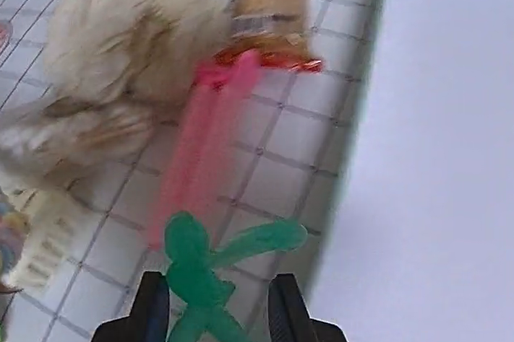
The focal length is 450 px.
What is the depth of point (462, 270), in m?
0.170
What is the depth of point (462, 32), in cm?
22.3
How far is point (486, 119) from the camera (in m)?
0.197
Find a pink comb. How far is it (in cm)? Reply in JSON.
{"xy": [199, 163], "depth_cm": 20.0}
